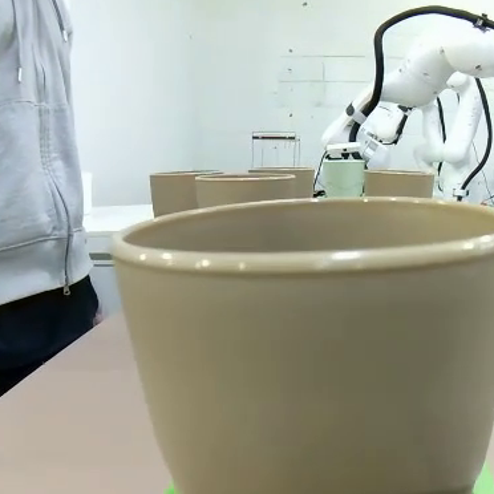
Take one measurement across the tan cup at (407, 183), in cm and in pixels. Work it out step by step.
True size ≈ 8.2 cm
Edges: (365, 183), (433, 183)
Apparent size = 433 - 365 = 68 px
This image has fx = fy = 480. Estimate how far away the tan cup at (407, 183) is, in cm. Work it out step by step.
Distance = focal length * true size / apparent size = 480 * 8.2 / 68 = 57.9 cm
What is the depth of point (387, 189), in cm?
54.1
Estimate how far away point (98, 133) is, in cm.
209.5
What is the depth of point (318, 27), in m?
3.26
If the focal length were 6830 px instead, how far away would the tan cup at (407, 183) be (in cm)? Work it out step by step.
Distance = focal length * true size / apparent size = 6830 * 8.2 / 68 = 823.6 cm
